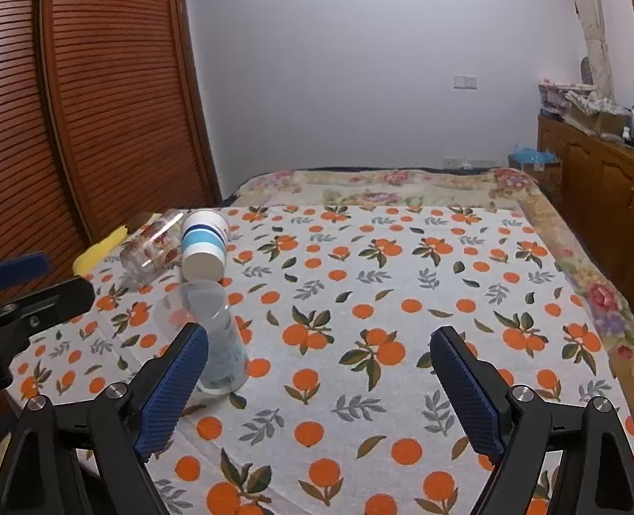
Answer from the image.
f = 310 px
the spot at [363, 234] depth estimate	17.1 in
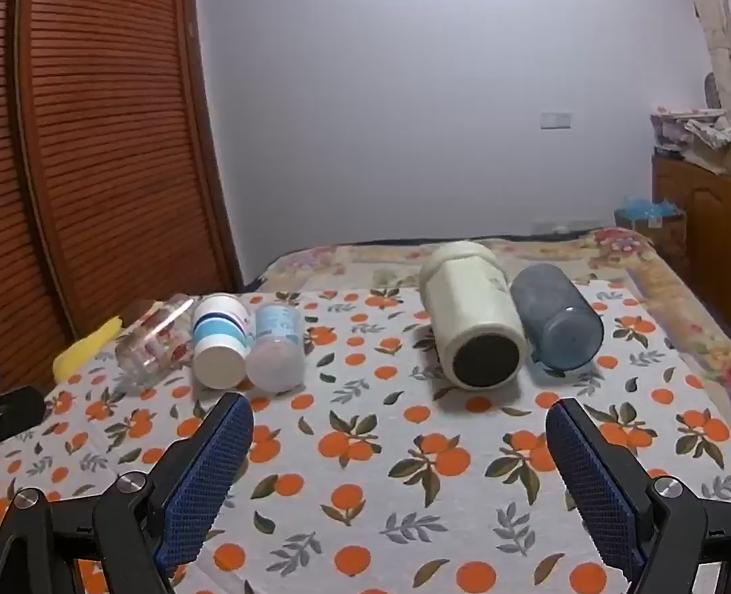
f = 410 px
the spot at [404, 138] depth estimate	85.0 in
